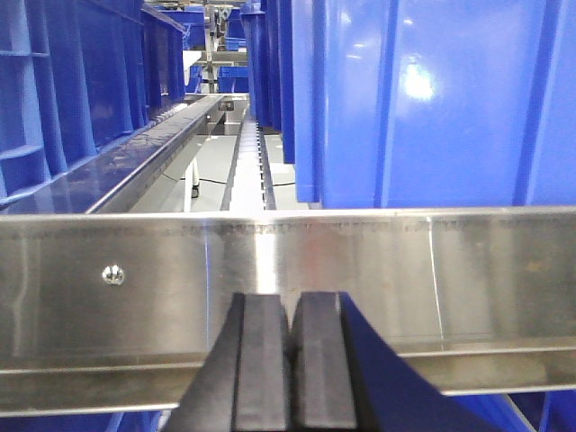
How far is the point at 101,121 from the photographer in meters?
0.400

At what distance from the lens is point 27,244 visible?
179mm

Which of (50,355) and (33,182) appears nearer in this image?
(50,355)

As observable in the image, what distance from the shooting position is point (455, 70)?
0.202 meters

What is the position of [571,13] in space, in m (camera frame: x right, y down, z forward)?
(0.122, -0.081, 0.192)

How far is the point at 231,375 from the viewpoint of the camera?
3.24 inches

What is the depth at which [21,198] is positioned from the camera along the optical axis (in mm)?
256

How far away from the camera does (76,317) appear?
0.656 ft

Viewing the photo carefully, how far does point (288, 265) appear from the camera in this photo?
215mm

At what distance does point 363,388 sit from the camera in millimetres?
75

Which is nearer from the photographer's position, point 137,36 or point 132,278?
point 132,278

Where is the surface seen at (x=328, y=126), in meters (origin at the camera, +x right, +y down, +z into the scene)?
(0.019, -0.035, 0.206)

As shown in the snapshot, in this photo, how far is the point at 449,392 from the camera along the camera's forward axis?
219 millimetres

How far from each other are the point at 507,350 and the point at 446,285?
0.048 meters

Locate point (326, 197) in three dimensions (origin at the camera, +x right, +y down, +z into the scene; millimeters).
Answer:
(19, -2, 214)

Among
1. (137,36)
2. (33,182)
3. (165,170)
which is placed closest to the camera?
(33,182)

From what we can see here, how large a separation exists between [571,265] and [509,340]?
4.8 centimetres

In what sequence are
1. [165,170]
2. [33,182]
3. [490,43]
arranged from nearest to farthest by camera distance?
1. [490,43]
2. [33,182]
3. [165,170]

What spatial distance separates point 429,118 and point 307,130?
6.0cm

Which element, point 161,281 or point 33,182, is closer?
point 161,281

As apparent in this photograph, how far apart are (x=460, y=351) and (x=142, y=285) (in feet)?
0.526

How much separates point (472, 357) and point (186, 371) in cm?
14.4

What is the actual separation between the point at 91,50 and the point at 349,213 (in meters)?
0.294
